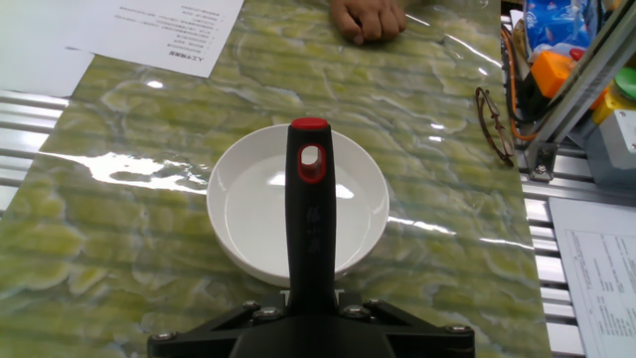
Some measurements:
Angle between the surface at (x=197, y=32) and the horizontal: 1°
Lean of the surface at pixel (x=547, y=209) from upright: 90°
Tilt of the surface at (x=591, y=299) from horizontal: 0°
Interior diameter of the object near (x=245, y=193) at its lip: 17.4cm
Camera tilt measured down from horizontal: 56°
